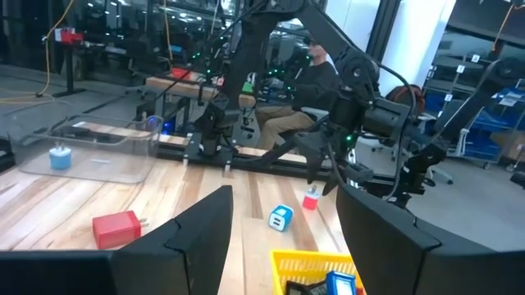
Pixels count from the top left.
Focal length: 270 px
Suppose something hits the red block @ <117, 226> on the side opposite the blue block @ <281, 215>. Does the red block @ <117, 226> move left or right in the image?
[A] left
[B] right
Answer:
[B]
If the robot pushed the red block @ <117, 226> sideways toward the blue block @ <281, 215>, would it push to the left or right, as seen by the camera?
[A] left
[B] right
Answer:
[B]
